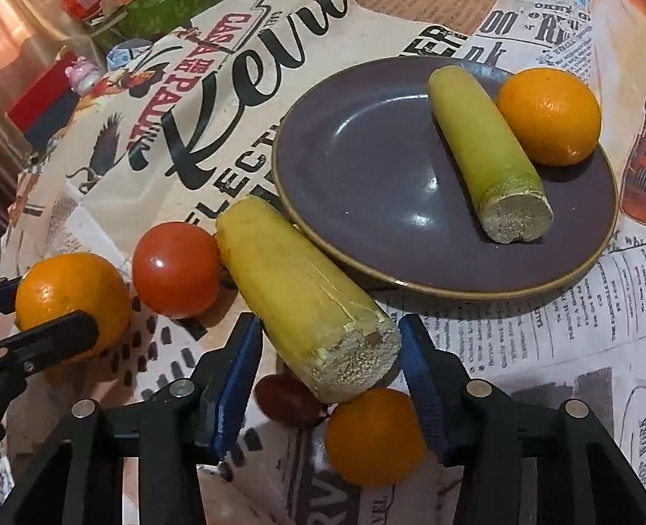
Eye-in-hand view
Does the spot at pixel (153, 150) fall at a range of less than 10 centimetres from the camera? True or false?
false
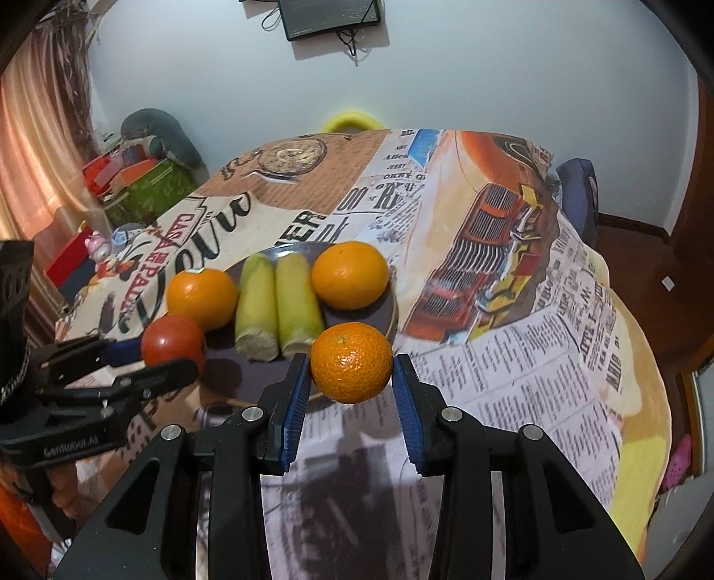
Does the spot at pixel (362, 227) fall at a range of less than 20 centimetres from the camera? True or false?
false
